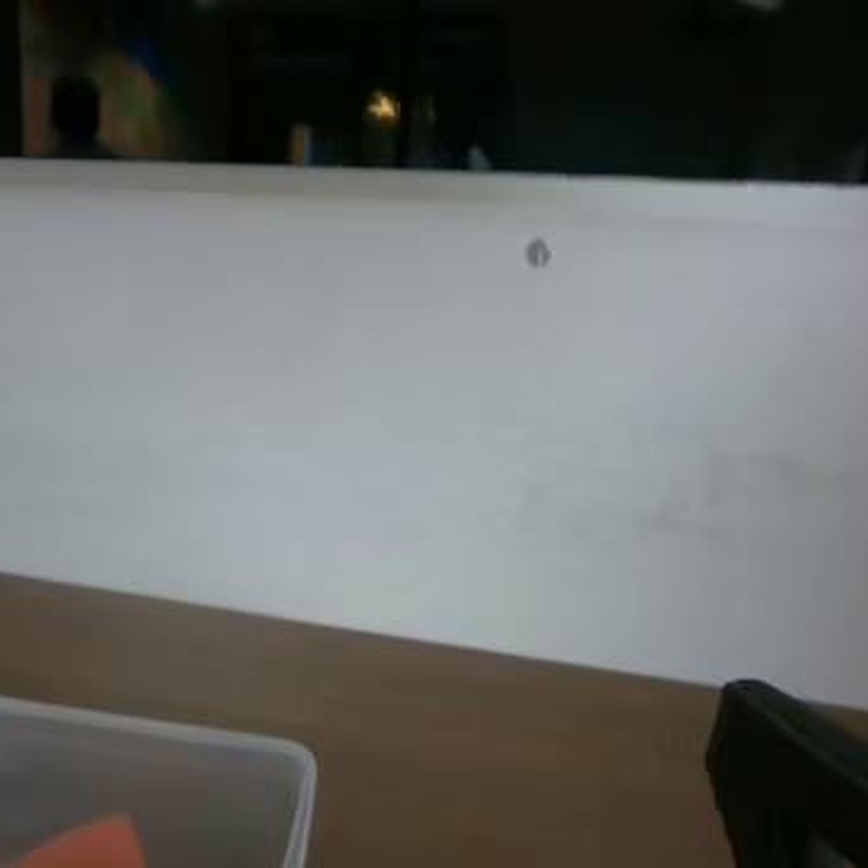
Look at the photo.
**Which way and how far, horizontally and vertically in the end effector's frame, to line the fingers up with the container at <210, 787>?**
62 millimeters left / 244 millimeters down

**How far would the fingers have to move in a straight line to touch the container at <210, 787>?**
approx 323 millimeters

